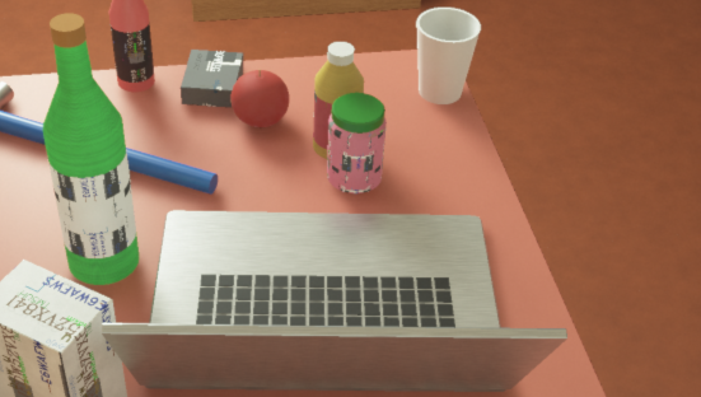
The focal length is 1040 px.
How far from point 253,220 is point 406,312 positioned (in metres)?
0.21

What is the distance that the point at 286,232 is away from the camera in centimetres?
115.7

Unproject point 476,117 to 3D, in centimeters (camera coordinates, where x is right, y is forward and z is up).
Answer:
(16.2, 134.8, 10.4)

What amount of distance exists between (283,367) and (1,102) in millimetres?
603

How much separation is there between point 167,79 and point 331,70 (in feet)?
0.93

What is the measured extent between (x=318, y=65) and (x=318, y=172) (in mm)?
223

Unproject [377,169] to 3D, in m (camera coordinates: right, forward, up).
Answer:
(0.031, 1.211, 0.033)

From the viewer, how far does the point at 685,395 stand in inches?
83.89

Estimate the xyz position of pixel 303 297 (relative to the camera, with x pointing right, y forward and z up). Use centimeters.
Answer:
(-4.9, 108.5, -10.2)

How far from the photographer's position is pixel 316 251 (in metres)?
1.14

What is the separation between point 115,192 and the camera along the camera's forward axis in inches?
40.58

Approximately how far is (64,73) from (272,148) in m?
0.38

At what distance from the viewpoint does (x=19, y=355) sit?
33.98 inches

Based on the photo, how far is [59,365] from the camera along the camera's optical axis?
84.1cm

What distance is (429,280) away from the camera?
1111 millimetres

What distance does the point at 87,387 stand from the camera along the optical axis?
2.904ft

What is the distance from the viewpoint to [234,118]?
132.3cm
